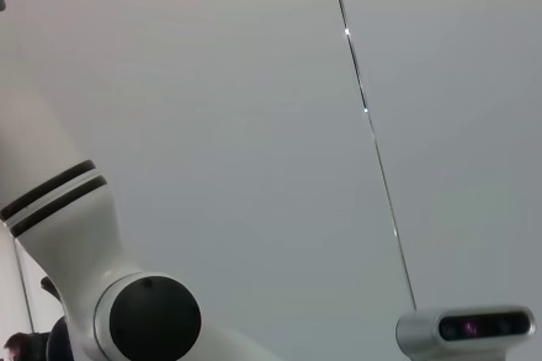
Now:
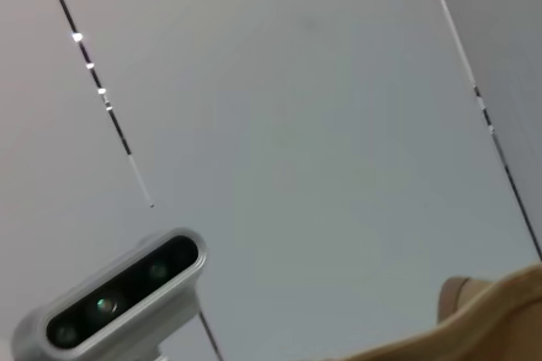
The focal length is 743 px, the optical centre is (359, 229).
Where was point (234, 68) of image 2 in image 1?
[490, 158]
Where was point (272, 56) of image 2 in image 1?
[526, 151]
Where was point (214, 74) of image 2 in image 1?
[472, 162]
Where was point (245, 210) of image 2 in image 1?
[481, 285]
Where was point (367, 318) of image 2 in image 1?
out of view
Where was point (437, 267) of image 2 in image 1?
out of view
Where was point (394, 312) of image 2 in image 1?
out of view
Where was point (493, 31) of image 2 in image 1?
out of view
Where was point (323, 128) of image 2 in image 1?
out of view
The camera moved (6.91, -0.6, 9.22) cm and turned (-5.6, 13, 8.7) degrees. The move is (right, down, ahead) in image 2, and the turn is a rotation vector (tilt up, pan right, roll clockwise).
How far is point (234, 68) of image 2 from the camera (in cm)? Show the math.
In image 1: (490, 158)
Lens distortion: small
With the camera's turn undone = (490, 158) rotated by (5.6, -13, -8.7) degrees = (303, 79)
Parallax in x = 303 - 234 = 69 px
Pixels from centre = 303 - 359 = -56 px
Depth = (focal length * move right - pixels from centre * move ahead) / parallax = (743 * 6.91 - (-56) * 9.22) / 69 = (5134.13 - (-516.32)) / 69 = 5650.45 / 69 = 81.9 cm
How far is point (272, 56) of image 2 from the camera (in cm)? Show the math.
In image 1: (526, 151)
Lens distortion: small
With the camera's turn undone = (526, 151) rotated by (5.6, -13, -8.7) degrees = (337, 68)
Parallax in x = 337 - 272 = 65 px
Pixels from centre = 337 - 359 = -22 px
Depth = (focal length * move right - pixels from centre * move ahead) / parallax = (743 * 6.91 - (-22) * 9.22) / 65 = (5134.13 - (-202.84)) / 65 = 5336.97 / 65 = 82.1 cm
